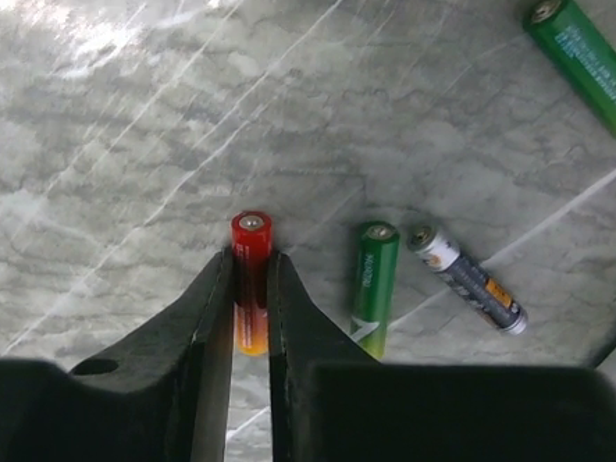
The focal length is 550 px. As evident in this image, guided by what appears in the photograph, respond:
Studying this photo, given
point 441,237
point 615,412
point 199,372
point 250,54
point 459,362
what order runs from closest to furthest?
point 615,412 < point 199,372 < point 250,54 < point 441,237 < point 459,362

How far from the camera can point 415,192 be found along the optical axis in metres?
0.140

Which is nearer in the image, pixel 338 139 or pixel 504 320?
pixel 338 139

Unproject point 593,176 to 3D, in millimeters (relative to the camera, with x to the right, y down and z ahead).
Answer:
(71, -14, 140)

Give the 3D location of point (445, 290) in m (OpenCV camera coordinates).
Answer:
(0.039, 0.016, 0.159)

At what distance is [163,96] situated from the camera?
123 mm

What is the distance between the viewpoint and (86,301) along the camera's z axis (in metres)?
0.157

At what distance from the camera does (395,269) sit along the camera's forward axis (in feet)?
0.479

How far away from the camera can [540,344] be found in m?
0.172

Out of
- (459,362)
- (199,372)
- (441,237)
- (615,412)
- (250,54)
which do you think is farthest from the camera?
(459,362)

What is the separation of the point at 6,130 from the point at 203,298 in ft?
0.221

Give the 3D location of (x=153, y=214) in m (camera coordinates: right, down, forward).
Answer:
(-0.040, -0.004, 0.141)

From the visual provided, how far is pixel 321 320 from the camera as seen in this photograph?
0.320ft

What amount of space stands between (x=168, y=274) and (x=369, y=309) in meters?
0.056

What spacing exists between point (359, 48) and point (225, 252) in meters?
0.062

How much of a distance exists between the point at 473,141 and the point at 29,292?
128mm

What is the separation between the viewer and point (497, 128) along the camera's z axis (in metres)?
0.131

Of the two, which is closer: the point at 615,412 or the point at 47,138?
the point at 615,412

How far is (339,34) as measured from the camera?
0.117m

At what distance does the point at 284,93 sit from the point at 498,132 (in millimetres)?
52

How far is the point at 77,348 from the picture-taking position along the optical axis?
16.8 cm

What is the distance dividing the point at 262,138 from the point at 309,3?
0.033 metres
